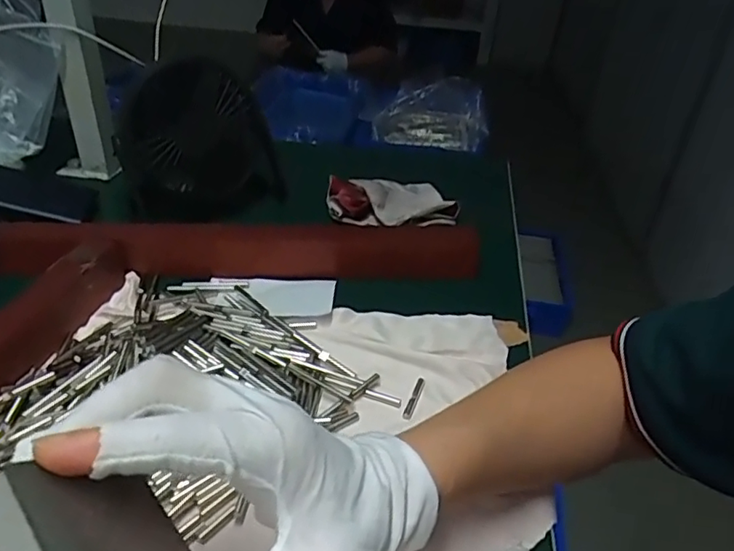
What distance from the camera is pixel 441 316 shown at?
442mm

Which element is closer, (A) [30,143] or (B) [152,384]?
(B) [152,384]

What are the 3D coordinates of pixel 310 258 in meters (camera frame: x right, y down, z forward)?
(-0.047, -0.014, 0.477)

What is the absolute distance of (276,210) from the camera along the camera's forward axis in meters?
0.591

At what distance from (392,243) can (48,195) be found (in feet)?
1.114

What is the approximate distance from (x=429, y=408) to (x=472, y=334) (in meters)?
0.079

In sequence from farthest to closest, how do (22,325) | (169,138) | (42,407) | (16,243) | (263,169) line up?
(263,169)
(169,138)
(16,243)
(22,325)
(42,407)

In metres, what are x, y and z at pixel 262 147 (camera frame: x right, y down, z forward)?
(-0.103, -0.126, 0.567)

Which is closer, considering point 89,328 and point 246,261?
point 89,328

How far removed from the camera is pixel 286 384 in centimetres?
37.4

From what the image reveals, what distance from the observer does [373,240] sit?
47.5 cm

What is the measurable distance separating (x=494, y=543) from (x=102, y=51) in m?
0.539

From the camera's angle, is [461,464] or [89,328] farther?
[89,328]

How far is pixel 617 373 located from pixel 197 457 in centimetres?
23.7

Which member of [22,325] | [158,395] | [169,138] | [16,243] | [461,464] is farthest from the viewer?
[169,138]

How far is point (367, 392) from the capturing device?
379 mm

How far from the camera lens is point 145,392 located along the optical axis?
0.192 m

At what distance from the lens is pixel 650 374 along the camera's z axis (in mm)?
287

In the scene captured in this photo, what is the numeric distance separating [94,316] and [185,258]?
0.084m

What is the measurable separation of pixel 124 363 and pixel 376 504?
0.235 metres

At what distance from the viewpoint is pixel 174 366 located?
20.3 cm

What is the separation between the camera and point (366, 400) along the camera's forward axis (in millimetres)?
374

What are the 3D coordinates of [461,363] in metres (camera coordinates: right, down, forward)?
(0.065, 0.061, 0.395)
